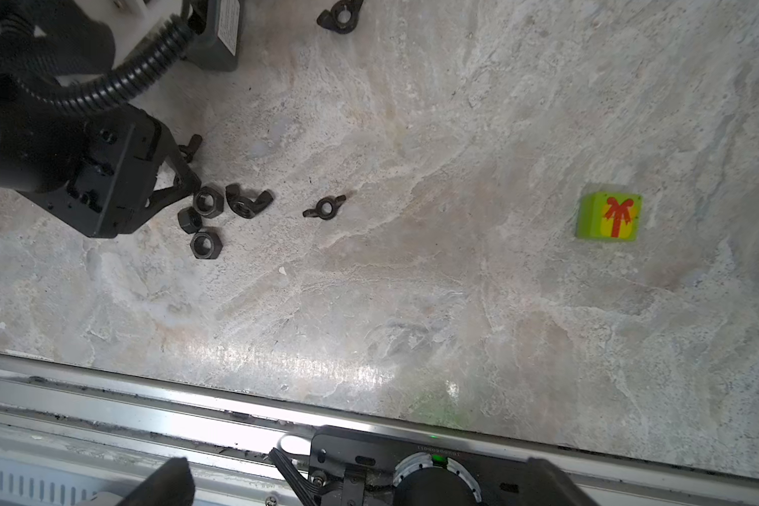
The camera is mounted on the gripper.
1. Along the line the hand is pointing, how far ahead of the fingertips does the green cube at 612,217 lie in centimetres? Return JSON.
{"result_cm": 15.9}
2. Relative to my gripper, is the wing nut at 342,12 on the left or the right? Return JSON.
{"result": "left"}
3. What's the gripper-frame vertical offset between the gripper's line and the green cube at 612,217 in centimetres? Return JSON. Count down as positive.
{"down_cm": -2.1}
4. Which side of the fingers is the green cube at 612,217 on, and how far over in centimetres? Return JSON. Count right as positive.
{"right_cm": 17.0}
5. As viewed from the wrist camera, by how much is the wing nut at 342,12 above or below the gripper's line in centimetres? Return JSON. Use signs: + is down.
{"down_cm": -14.2}
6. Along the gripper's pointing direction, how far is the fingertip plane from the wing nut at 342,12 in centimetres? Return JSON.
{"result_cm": 25.3}
